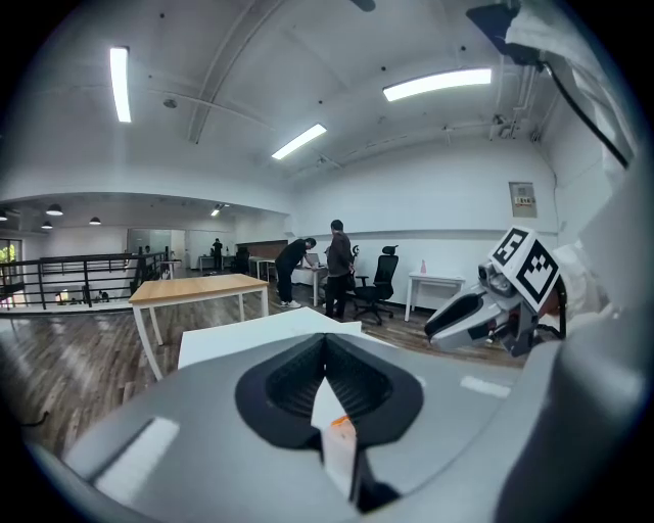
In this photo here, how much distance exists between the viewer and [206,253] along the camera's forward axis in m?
4.311

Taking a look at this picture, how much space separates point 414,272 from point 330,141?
265.6 centimetres

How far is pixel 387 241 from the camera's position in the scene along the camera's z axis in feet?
8.370

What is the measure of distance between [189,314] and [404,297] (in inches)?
135.97

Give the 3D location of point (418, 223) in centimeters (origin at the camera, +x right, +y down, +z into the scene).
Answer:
(149.3, -56.3, 214.1)

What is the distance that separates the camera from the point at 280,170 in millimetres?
3389

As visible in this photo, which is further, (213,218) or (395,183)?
(213,218)

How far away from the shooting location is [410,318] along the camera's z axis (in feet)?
6.690

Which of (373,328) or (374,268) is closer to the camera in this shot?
(373,328)

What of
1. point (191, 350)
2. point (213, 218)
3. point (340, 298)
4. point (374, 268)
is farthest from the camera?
point (213, 218)

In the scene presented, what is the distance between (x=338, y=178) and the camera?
2977 millimetres

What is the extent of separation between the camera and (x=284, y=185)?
3536 millimetres

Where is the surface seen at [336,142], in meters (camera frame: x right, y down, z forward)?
(0.264, -2.140, 2.421)

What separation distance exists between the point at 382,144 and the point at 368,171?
536 millimetres

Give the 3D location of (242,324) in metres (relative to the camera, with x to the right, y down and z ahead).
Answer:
(-0.334, 0.274, 0.580)

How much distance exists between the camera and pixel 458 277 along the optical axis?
1.578 metres

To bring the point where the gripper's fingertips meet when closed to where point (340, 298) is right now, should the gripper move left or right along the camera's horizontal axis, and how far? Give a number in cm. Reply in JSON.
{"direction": "right", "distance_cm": 26.2}

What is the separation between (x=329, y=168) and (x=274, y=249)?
273.0 centimetres

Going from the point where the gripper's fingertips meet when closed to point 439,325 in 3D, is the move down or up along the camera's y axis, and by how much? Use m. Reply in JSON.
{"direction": "down", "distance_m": 0.047}

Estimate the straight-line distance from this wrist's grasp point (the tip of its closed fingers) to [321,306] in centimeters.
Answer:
258.9

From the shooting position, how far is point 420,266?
7.291 feet

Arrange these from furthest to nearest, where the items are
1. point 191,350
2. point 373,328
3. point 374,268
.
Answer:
point 374,268
point 373,328
point 191,350

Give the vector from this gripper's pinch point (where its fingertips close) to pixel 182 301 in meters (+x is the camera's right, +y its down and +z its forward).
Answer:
(-1.013, 0.254, 0.755)

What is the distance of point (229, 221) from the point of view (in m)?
4.731

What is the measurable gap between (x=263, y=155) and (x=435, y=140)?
3277mm

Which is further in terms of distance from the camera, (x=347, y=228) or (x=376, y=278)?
(x=347, y=228)

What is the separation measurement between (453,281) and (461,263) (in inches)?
21.20
